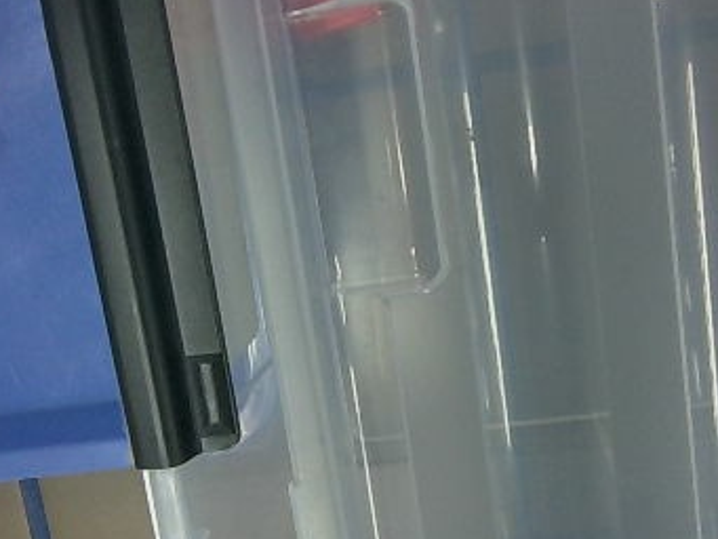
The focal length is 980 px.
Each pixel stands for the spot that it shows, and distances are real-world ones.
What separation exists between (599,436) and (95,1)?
31.5 centimetres

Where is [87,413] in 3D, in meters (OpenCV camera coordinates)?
(-0.132, 0.070, 0.476)

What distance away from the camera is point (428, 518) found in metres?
0.484

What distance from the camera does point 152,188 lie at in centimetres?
28.4

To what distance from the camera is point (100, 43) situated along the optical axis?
0.898 ft

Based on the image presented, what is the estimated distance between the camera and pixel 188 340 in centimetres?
29.4

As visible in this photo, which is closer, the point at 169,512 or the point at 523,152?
the point at 169,512

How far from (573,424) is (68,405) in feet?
0.810

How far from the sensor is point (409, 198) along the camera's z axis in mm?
453

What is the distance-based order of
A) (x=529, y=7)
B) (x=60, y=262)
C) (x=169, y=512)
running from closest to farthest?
(x=169, y=512), (x=529, y=7), (x=60, y=262)

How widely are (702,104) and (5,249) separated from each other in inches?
13.04

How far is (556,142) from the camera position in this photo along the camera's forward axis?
1.458 ft

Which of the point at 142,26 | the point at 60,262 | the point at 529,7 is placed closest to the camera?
the point at 142,26

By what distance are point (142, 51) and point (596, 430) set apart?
0.295m

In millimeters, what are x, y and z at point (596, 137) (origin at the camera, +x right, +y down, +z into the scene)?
(108, -60, 443)

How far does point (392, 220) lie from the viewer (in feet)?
1.495

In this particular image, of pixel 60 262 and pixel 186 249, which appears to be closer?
pixel 186 249

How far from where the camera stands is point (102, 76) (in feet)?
0.901

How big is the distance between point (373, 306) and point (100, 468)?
15.0cm

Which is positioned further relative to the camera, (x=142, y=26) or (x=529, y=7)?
(x=529, y=7)

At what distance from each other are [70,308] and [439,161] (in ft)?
0.623

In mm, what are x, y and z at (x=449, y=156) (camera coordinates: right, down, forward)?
(42, -52, 448)

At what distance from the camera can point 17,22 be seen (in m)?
0.450
